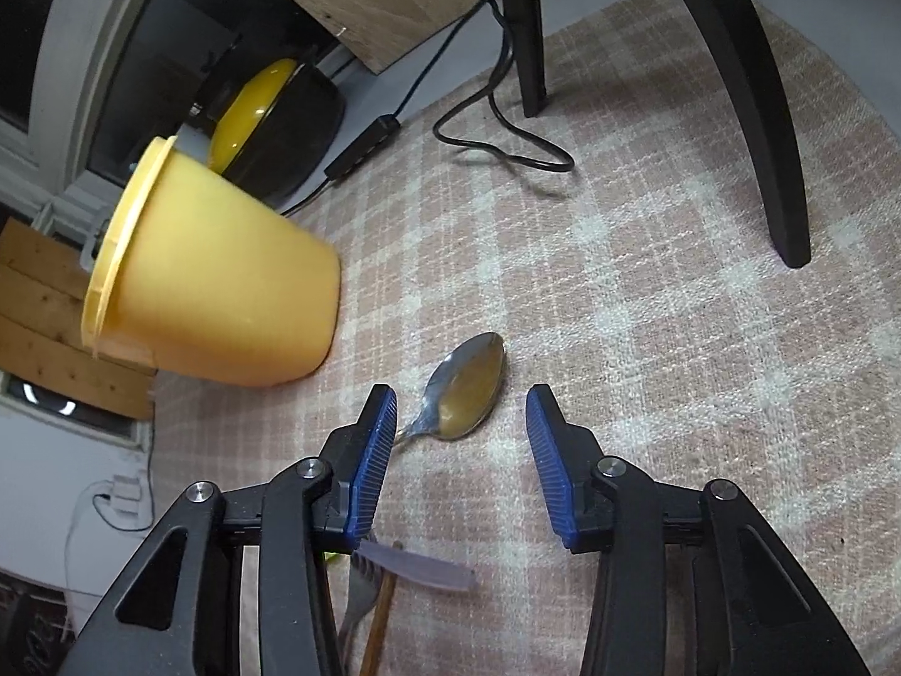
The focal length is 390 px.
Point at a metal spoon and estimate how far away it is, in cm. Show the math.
Position in the image: (463, 386)
Edges: (435, 437), (496, 333)
Apparent size = sqrt((496 - 435)^2 + (437 - 333)^2) = 121 px
Physical size ≈ 4.5 cm
Distance = focal length * physical size / apparent size = 390 * 4.5 / 121 = 14.5 cm
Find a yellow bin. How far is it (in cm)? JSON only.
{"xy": [206, 284], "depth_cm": 15.2}
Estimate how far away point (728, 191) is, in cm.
11.3
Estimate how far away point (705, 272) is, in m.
0.112
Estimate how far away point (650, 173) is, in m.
0.135
